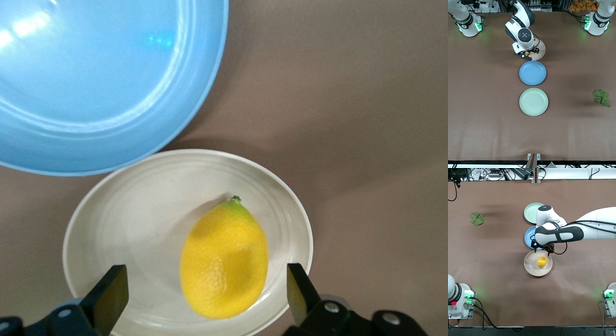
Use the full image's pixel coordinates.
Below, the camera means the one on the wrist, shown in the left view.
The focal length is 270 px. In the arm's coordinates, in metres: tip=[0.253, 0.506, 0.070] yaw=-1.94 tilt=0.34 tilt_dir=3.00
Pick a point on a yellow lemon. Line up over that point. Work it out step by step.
Yellow lemon: pixel (225, 261)
Spot straight below the gripper: (205, 226)
Offset right in the image ≈ 0.013 m
Offset up in the image ≈ -0.013 m
Image right, in the arm's axes = (cos(yaw), sin(yaw)) = (cos(-1.94), sin(-1.94)) = (-0.361, -0.933)
Image up, in the arm's axes = (-sin(yaw), cos(yaw)) = (0.933, -0.361)
Move = offset right · image right + offset up · image up = 0.013 · (-0.361, -0.933) + (-0.013) · (0.933, -0.361) = (-0.017, -0.007) m
Target = tip + move = (0.253, 0.506) + (-0.017, -0.007) = (0.236, 0.499) m
Length of the move = √((-0.017)² + (-0.007)²) = 0.018 m
Lined up before the move (within 0.02 m)? 0.018 < 0.02, so yes
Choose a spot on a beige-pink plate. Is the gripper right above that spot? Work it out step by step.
Beige-pink plate: pixel (91, 217)
Spot straight below the gripper: (205, 226)
Offset right in the image ≈ -0.086 m
Offset up in the image ≈ 0.004 m
Image right, in the arm's axes = (cos(yaw), sin(yaw)) = (cos(-1.94), sin(-1.94)) = (-0.361, -0.933)
Image up, in the arm's axes = (-sin(yaw), cos(yaw)) = (0.933, -0.361)
Move = offset right · image right + offset up · image up = -0.086 · (-0.361, -0.933) + 0.004 · (0.933, -0.361) = (0.035, 0.079) m
Target = tip + move = (0.253, 0.506) + (0.035, 0.079) = (0.288, 0.585) m
Length of the move = √(0.035² + 0.079²) = 0.086 m
Lined up (within 0.02 m)? 0.086 ≥ 0.02, so no
